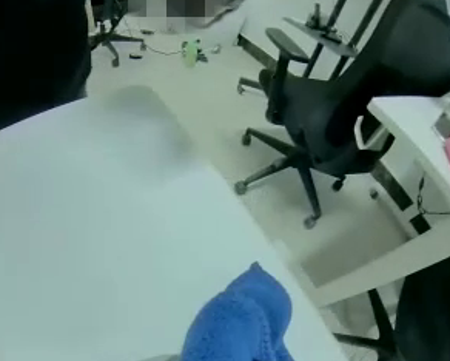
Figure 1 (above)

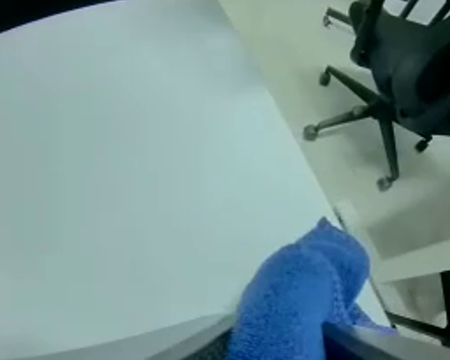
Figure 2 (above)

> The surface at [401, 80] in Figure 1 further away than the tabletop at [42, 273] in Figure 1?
Yes.
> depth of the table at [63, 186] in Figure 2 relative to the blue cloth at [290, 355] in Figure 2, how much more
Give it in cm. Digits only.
7.1
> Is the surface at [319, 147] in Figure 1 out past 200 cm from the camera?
No.
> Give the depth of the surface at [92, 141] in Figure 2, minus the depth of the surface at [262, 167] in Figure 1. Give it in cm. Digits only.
-111.6
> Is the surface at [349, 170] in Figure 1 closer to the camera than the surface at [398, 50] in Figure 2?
No.
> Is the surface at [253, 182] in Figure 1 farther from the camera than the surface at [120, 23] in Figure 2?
Yes.
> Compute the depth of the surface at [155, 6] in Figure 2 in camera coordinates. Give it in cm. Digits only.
21.5
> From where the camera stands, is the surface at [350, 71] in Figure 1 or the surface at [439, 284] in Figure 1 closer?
surface at [439, 284] in Figure 1
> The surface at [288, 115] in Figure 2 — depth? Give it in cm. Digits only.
109.7
